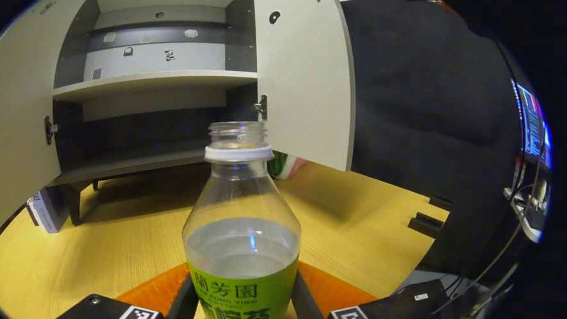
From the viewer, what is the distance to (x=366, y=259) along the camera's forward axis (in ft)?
0.84

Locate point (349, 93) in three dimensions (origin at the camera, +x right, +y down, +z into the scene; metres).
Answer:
(0.090, -0.099, 0.249)

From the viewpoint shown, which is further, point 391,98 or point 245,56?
point 391,98

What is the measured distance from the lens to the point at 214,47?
597 millimetres

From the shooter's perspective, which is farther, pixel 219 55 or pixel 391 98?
pixel 391 98

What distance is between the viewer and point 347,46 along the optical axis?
23.3 cm

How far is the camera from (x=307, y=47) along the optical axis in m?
0.29

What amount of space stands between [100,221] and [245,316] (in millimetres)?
401

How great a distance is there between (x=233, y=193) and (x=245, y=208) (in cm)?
1.0

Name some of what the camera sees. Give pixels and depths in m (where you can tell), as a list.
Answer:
- clear bottle (241,251)
- white cabinet (156,79): 0.312 m
- lit screen (530,129)

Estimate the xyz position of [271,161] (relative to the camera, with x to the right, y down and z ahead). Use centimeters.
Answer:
(-3.2, 0.7, 53.8)

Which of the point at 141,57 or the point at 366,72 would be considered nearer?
the point at 141,57

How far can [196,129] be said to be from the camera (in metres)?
0.60

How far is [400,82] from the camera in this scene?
3.145 ft

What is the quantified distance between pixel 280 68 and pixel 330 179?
14.29 inches

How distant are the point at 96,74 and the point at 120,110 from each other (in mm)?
183

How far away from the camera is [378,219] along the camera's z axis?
37.1 cm

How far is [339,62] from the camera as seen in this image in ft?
0.82
